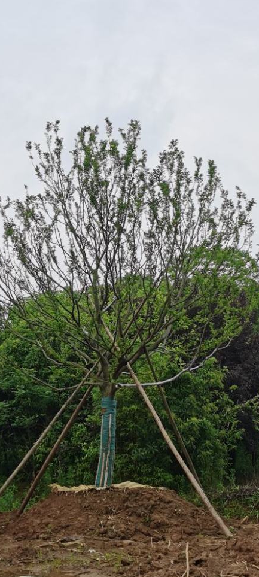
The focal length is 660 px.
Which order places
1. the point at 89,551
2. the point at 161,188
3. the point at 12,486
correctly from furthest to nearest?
the point at 12,486 > the point at 161,188 > the point at 89,551

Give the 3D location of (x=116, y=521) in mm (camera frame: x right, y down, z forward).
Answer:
(-168, 2922, 8380)

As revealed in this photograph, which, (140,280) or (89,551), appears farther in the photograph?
(140,280)

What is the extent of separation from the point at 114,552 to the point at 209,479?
566cm

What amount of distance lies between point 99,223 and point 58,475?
621 cm

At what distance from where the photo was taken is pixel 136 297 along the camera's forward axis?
411 inches

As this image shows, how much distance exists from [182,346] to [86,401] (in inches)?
101

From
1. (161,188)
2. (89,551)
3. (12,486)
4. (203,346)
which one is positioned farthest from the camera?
(12,486)

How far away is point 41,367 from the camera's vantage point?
14.8 metres

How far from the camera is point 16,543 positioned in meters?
8.06

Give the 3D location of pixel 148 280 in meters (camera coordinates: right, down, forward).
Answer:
(0.28, -0.12, 9.97)

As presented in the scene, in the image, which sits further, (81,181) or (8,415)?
(8,415)

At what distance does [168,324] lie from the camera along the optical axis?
406 inches

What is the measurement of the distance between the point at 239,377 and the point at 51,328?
6066mm

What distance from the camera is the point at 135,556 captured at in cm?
709

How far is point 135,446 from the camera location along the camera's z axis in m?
11.9

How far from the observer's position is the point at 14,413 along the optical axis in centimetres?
1423

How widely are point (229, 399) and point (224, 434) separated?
33.5 inches

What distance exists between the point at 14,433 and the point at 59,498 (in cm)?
554

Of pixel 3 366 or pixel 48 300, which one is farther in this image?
pixel 3 366

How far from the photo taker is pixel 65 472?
13.7 meters

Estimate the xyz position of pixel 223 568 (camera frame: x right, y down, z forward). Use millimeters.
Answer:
(889, 2657, 6393)

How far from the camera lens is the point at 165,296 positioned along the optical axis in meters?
11.0
